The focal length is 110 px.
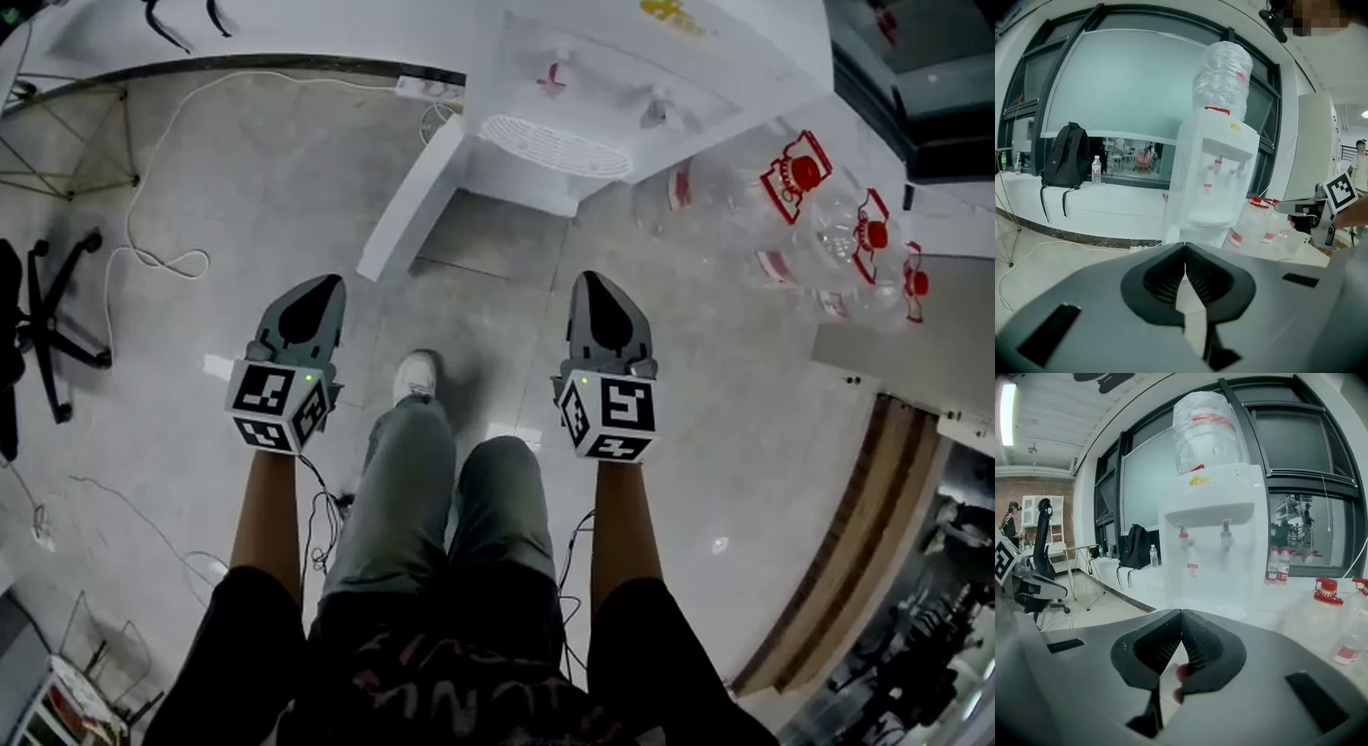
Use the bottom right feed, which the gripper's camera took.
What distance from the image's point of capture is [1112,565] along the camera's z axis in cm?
127.3

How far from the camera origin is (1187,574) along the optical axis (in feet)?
1.164

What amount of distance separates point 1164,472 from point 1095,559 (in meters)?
1.794

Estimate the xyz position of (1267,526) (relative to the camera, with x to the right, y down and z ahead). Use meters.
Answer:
(0.190, -0.072, 0.203)

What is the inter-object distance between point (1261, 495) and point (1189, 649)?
0.978 ft

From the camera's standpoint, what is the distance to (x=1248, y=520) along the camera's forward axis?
0.234m

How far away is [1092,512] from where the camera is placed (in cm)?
176.2

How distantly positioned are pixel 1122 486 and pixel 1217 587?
71.99 inches

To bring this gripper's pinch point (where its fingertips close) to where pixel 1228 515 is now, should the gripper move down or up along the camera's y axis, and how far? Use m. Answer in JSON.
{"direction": "up", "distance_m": 0.157}

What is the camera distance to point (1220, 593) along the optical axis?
30.9 cm

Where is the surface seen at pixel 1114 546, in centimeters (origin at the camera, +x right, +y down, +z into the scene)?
(-120.2, -23.7, 180.1)

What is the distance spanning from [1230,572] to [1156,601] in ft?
2.384

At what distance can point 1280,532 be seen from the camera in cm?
59.9

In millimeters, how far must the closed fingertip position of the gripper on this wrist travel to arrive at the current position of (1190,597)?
268

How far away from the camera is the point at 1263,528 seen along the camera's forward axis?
207 mm

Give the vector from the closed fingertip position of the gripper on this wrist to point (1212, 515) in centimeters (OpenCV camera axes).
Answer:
(8.9, -16.0, 15.7)

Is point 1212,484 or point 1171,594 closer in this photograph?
point 1212,484

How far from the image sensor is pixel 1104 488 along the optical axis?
1645 millimetres

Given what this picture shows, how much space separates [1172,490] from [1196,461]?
0.125 metres

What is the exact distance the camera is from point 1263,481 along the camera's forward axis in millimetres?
179

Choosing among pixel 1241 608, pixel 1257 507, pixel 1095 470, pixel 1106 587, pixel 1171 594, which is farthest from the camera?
pixel 1095 470

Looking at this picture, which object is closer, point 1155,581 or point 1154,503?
point 1155,581

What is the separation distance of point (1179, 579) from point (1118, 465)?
1965 mm

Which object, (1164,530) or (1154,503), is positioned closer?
(1164,530)

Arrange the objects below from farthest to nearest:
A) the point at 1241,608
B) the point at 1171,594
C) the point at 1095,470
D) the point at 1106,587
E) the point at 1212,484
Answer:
1. the point at 1095,470
2. the point at 1106,587
3. the point at 1171,594
4. the point at 1241,608
5. the point at 1212,484

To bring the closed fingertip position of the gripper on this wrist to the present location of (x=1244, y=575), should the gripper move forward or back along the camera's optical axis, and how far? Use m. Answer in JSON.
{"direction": "forward", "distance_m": 0.158}

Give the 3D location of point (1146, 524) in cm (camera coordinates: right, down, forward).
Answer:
(-42.0, -41.9, 123.6)
